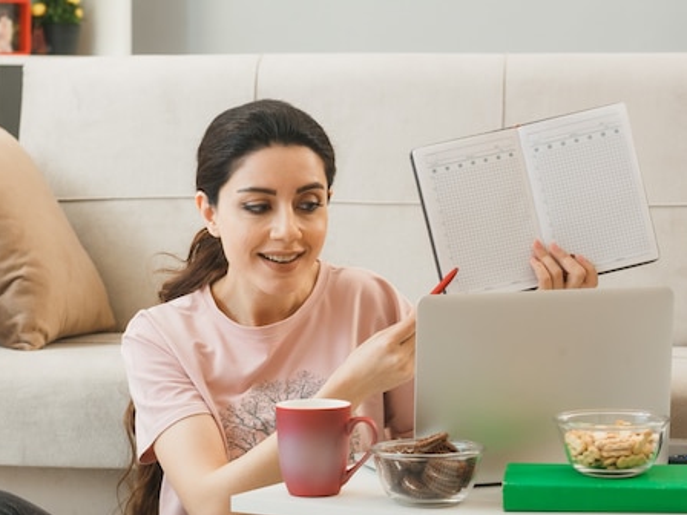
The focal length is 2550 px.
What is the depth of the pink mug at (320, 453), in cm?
286.2
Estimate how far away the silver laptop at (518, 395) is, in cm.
293.8
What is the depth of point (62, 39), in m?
6.641
